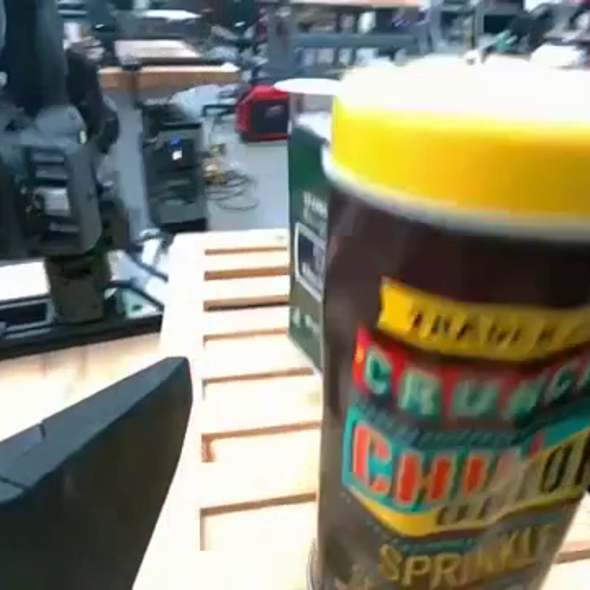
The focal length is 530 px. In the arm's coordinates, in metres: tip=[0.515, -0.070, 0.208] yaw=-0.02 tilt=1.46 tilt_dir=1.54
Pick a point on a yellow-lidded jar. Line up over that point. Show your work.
Yellow-lidded jar: pixel (507, 328)
Where the gripper would land: (363, 527)
Offset right in the picture ≈ 0.011 m
Offset up in the picture ≈ -0.035 m, ignoring height (the point only appears above the landing spot because of the viewpoint)
Picture right, in the arm's axes = (cos(yaw), sin(yaw)) = (cos(-0.02), sin(-0.02)) = (1.000, -0.020)
Picture up, in the arm's axes = (-sin(yaw), cos(yaw)) = (0.020, 1.000)
Move = offset right · picture right + offset up · picture up = 0.011 · (1.000, -0.020) + (-0.035) · (0.020, 1.000) = (0.010, -0.035) m
New position = tip + move = (0.515, -0.070) + (0.010, -0.035) = (0.525, -0.105) m
Distance to move = √(0.010² + (-0.035)²) = 0.036 m
Lined up already (within 0.02 m)? 0.036 ≥ 0.02, so no
